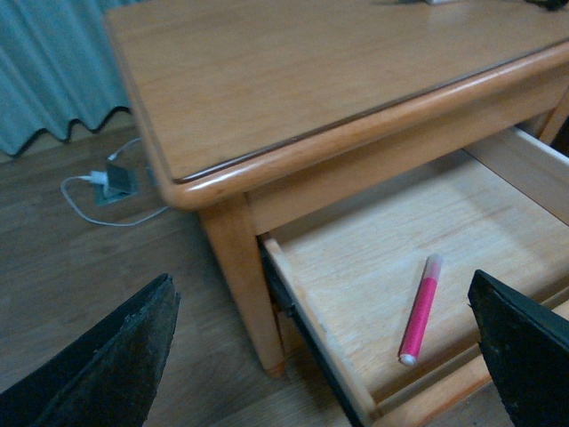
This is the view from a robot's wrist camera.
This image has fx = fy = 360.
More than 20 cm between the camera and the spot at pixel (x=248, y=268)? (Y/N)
Y
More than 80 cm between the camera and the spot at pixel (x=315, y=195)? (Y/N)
N
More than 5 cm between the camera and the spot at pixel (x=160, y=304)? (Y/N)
Y
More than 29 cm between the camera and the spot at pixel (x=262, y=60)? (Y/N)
Y
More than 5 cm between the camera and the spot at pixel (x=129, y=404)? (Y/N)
Y
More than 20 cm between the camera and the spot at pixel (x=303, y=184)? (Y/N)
Y
